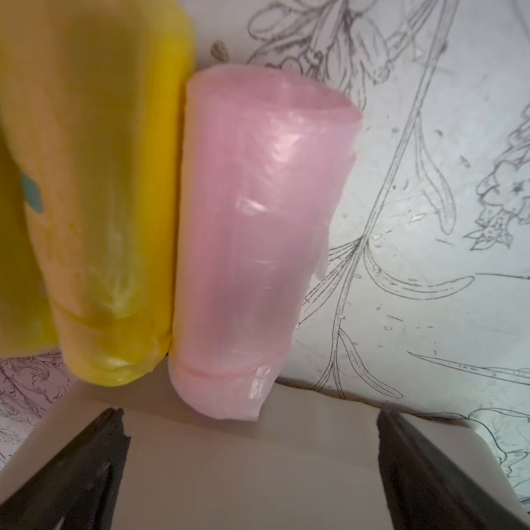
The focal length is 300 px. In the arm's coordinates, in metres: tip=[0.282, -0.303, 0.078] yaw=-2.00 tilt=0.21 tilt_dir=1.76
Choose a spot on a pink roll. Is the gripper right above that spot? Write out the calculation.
Pink roll: at (271, 127)
Spot straight below the gripper: (264, 358)
Error right in the picture ~ 0.000 m
Error up in the picture ~ 0.081 m
Picture right, in the arm's axes = (cos(yaw), sin(yaw)) = (cos(-2.00), sin(-2.00)) = (-0.416, -0.909)
Picture up, in the arm's axes = (-sin(yaw), cos(yaw)) = (0.909, -0.416)
Move = error right * picture right + error up * picture up = 0.000 * (-0.416, -0.909) + 0.081 * (0.909, -0.416) = (0.074, -0.034) m
New position = tip + move = (0.282, -0.303) + (0.074, -0.034) = (0.356, -0.337) m
Distance to move = sqrt(0.074**2 + (-0.034)**2) = 0.081 m
Lined up (within 0.02 m)? 0.081 >= 0.02, so no
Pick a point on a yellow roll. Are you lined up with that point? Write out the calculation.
Yellow roll: at (88, 65)
Spot straight below the gripper: (264, 358)
Error right in the picture ~ -0.039 m
Error up in the picture ~ 0.092 m
Picture right, in the arm's axes = (cos(yaw), sin(yaw)) = (cos(-2.00), sin(-2.00)) = (-0.416, -0.909)
Picture up, in the arm's axes = (-sin(yaw), cos(yaw)) = (0.909, -0.416)
Move = error right * picture right + error up * picture up = -0.039 * (-0.416, -0.909) + 0.092 * (0.909, -0.416) = (0.100, -0.003) m
New position = tip + move = (0.282, -0.303) + (0.100, -0.003) = (0.382, -0.306) m
Distance to move = sqrt(0.100**2 + (-0.003)**2) = 0.100 m
Lined up (within 0.02 m)? 0.100 >= 0.02, so no
